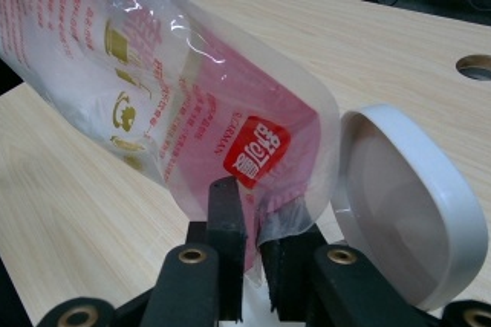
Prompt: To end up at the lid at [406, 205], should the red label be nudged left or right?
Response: right

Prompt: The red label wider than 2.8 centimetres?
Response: no

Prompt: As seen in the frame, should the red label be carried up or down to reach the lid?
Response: down

